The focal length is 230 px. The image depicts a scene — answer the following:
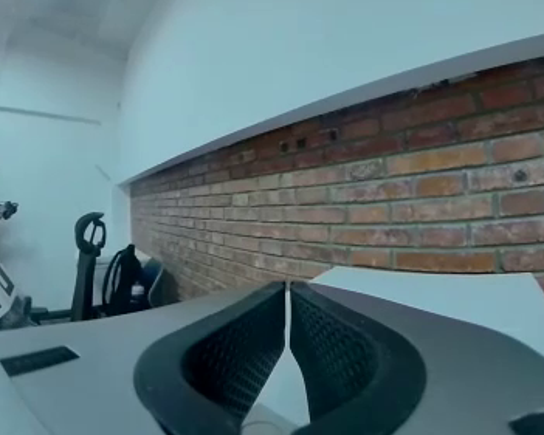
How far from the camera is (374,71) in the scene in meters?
0.406

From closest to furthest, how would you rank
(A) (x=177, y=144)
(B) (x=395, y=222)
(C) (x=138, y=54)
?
(B) (x=395, y=222) < (A) (x=177, y=144) < (C) (x=138, y=54)

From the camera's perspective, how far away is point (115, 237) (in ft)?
7.977

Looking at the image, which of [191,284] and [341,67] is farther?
[191,284]

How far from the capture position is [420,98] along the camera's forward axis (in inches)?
18.14

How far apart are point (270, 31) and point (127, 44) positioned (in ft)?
9.066

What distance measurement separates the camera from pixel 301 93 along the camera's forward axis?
0.549m

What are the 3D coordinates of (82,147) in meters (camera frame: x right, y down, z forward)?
(-2.081, -0.653, 2.149)

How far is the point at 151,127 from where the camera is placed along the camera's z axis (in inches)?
56.31

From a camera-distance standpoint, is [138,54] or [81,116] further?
[81,116]

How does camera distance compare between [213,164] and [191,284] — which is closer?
[213,164]

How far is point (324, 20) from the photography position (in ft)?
1.541

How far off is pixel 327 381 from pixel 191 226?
1359mm

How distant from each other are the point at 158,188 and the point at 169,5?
1498 millimetres

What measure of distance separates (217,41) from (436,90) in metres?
0.893

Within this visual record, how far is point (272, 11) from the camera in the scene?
0.598 meters

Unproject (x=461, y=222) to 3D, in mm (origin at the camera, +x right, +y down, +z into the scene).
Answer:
(421, 29, 445)

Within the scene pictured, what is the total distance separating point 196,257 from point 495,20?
1508mm

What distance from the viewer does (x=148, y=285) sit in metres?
1.440

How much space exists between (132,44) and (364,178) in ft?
10.465

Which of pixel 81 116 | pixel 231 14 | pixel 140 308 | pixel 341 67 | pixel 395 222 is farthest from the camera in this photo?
pixel 81 116

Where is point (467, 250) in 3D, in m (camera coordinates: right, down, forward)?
(0.432, 0.094, 0.440)

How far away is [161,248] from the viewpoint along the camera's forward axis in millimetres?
1762
